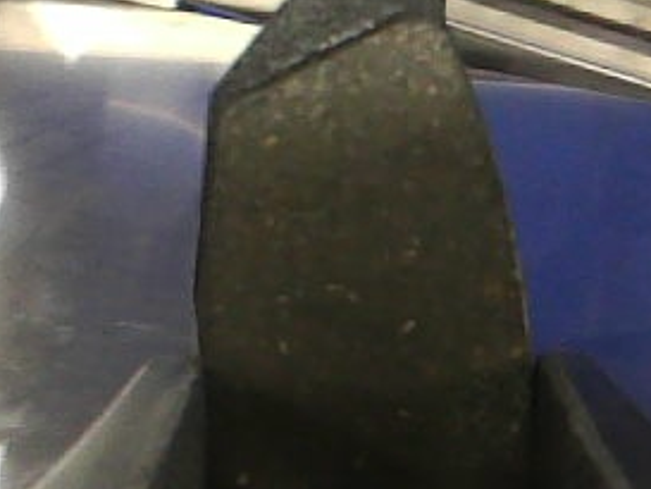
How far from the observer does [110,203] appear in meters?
0.564

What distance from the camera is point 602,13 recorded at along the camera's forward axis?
2.192 ft

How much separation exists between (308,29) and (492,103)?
1.713ft

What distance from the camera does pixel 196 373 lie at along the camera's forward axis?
115 mm

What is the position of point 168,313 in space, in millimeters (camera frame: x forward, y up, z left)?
(507, -29, 67)

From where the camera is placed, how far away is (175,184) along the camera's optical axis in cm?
57.4

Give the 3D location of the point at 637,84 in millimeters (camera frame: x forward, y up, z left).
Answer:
(648, 89, -174)

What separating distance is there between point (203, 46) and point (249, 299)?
1.893 ft

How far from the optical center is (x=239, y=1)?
70.4 cm

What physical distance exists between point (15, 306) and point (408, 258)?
0.425m

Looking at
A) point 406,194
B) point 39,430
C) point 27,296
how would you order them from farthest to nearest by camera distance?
point 27,296 → point 39,430 → point 406,194

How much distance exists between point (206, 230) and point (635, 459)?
44mm

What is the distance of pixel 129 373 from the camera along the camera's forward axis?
0.481m

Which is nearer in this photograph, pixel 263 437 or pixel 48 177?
pixel 263 437

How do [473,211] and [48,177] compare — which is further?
[48,177]

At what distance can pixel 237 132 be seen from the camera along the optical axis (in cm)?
11.1

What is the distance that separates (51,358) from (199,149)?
15.1cm

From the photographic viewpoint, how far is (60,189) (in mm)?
572

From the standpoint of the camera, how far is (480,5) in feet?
2.218

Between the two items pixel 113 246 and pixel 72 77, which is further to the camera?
pixel 72 77

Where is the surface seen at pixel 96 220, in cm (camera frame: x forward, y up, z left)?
(55.4, 1.1, 10.7)

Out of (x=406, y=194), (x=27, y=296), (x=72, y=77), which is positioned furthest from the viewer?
(x=72, y=77)
